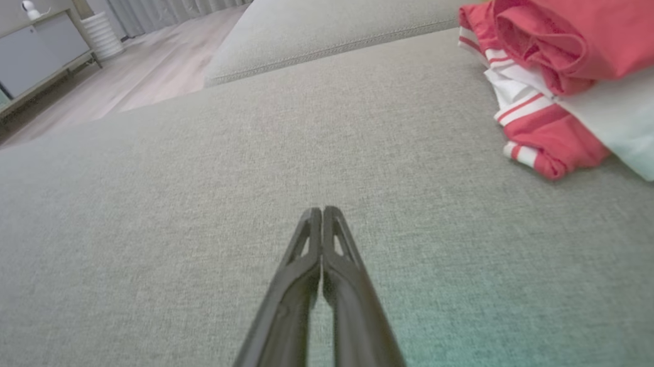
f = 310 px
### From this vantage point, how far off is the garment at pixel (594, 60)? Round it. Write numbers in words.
Fourteen centimetres

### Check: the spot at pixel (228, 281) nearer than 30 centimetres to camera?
Yep

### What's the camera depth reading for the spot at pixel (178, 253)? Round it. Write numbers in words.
Seventeen centimetres

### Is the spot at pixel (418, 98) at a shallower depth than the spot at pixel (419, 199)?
Nope

